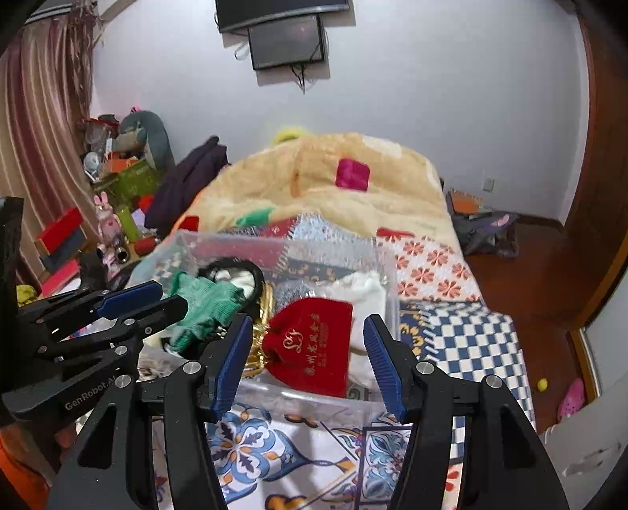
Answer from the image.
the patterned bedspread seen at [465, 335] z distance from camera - 22.8 cm
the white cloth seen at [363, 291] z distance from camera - 20.0 cm
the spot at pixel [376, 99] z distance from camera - 112.5 cm
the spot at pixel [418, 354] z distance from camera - 21.9 cm
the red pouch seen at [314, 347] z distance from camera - 16.1 cm
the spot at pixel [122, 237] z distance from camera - 85.8 cm
